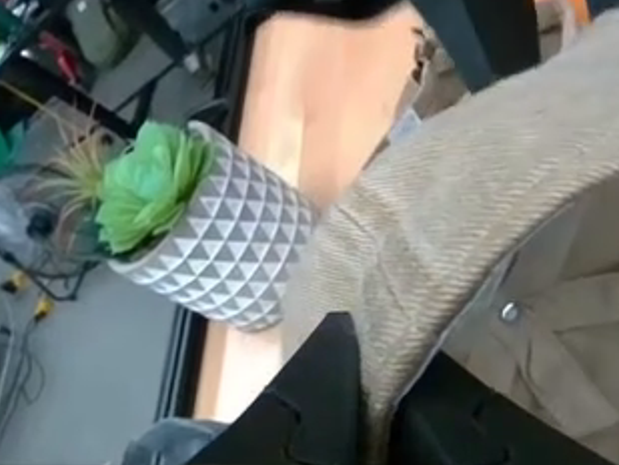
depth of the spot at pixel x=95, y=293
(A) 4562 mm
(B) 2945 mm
(B)
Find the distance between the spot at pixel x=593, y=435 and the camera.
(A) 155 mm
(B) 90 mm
(A)
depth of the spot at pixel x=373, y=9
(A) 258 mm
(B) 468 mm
(A)
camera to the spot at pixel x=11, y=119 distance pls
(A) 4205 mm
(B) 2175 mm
(A)
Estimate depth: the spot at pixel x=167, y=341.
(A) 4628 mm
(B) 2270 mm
(B)
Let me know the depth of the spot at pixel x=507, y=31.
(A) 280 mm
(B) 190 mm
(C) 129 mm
(B)
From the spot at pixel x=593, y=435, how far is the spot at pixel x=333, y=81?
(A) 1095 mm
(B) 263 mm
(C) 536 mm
(C)
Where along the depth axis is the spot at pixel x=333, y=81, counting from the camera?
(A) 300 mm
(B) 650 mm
(B)
